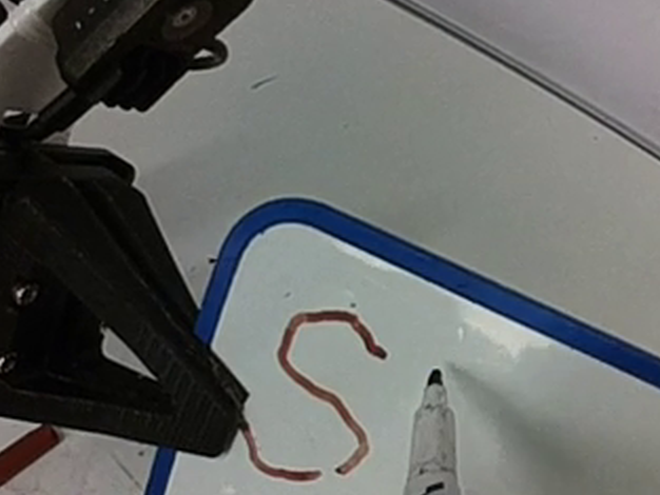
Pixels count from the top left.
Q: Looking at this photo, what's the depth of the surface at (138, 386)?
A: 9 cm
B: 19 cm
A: B
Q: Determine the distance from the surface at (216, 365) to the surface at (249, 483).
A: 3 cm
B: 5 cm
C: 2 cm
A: A
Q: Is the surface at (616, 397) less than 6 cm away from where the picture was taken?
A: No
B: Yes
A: A
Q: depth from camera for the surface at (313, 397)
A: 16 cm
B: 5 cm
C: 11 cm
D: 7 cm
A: A
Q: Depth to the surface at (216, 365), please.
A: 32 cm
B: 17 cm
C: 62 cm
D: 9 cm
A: B
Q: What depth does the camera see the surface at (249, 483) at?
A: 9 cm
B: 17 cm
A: B
